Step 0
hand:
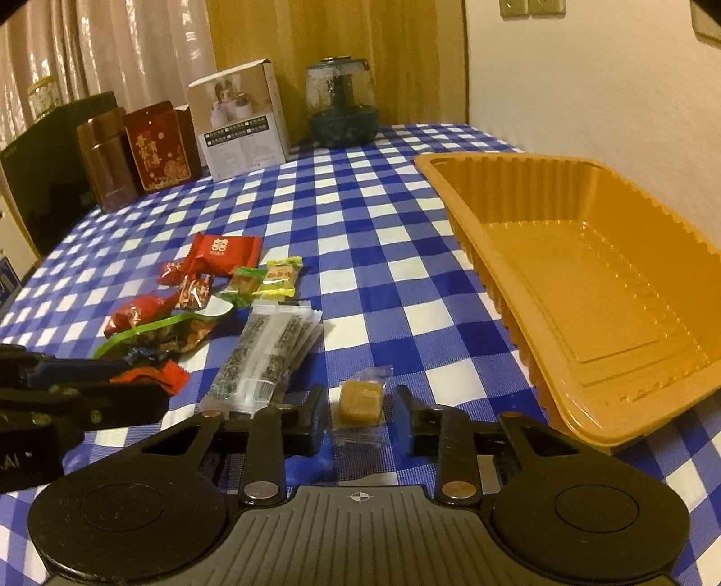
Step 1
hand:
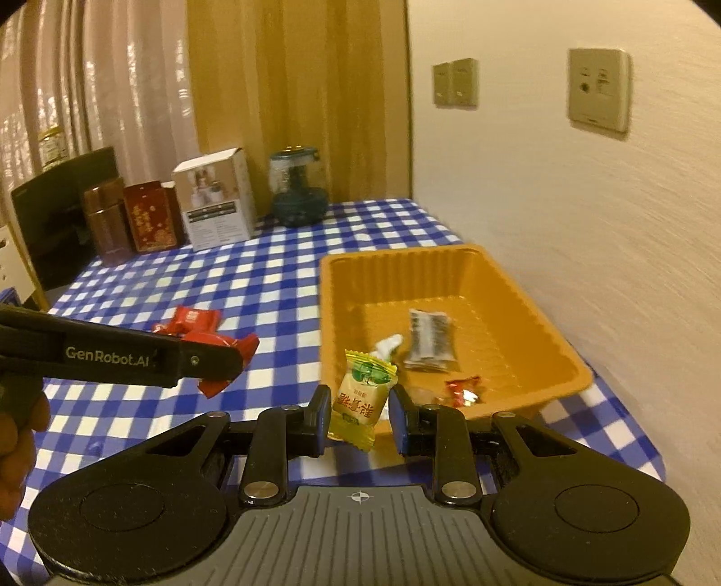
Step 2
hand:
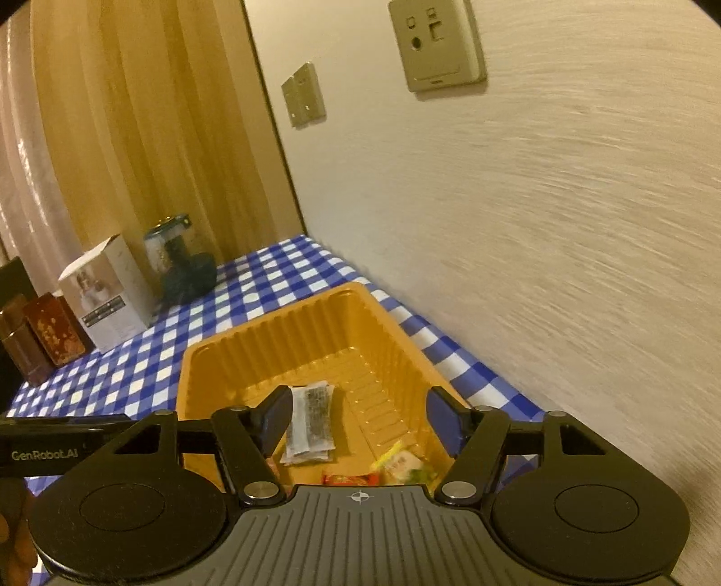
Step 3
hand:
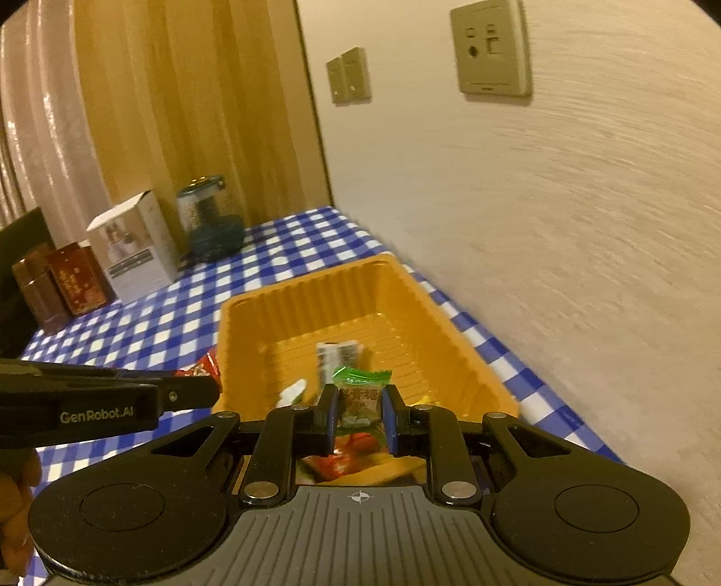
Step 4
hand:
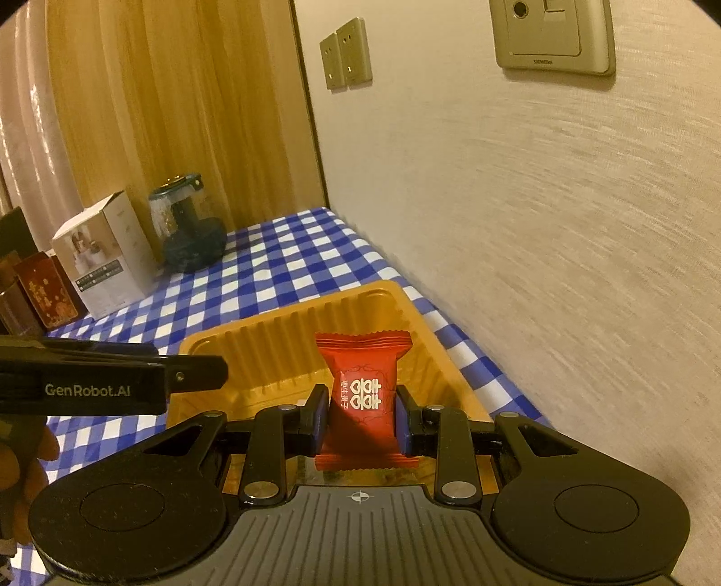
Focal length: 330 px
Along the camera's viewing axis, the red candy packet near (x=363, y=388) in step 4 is 0.130 m out.
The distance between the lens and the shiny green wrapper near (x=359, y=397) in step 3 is 0.132 m.
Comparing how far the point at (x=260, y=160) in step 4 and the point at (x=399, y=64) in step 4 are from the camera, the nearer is the point at (x=399, y=64) in step 4.
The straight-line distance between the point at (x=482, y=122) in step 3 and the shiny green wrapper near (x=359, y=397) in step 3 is 0.256 m.
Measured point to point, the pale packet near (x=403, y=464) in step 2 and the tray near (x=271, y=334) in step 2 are 0.200 m apart.
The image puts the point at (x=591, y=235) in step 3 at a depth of 0.190 m.
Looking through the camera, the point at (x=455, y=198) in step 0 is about 0.201 m away.
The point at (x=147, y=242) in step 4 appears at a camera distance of 0.578 m.
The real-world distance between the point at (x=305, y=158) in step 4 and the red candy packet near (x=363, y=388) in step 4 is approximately 0.615 m.
